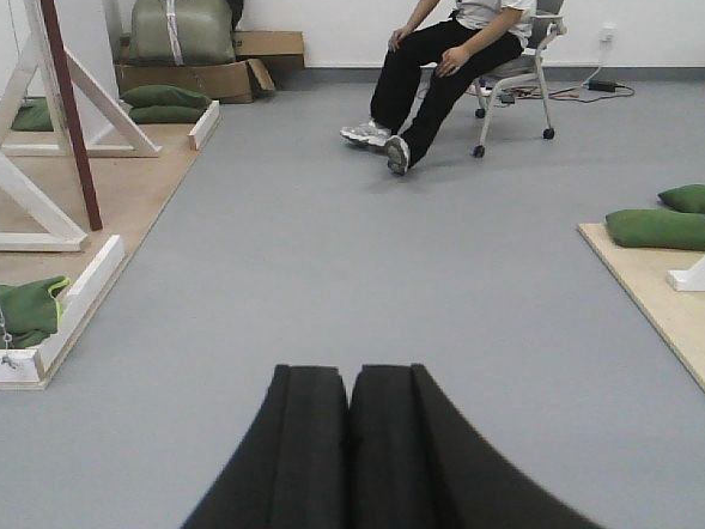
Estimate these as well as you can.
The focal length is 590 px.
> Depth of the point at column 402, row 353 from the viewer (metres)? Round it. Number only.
1.6
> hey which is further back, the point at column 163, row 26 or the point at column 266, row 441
point at column 163, row 26
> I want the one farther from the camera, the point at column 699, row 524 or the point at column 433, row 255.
point at column 433, row 255
